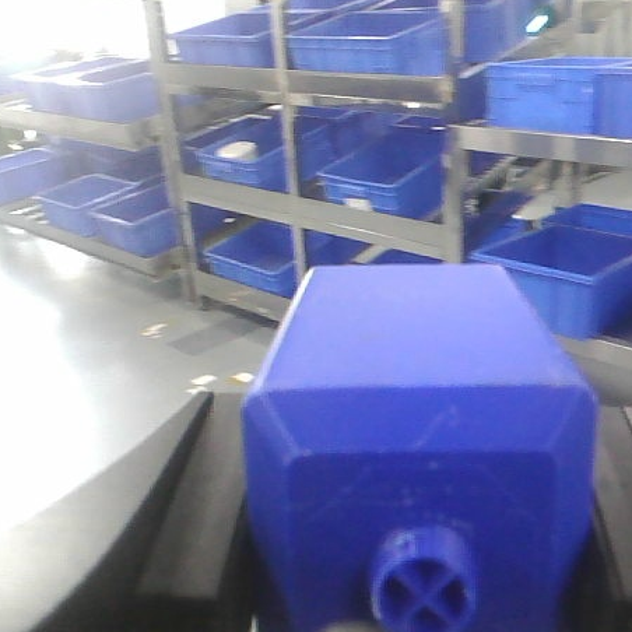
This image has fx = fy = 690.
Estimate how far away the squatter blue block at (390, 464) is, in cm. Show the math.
Physical size ≈ 4.2 cm
Opposite edges: (248, 464), (592, 464)
Size in pixels = 592 - 248 = 344 px
Distance = focal length · physical size / size in pixels = 690 · 4.2 / 344 = 8.4 cm
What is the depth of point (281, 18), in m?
2.11
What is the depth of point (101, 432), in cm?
219.5
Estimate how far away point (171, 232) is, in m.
2.89
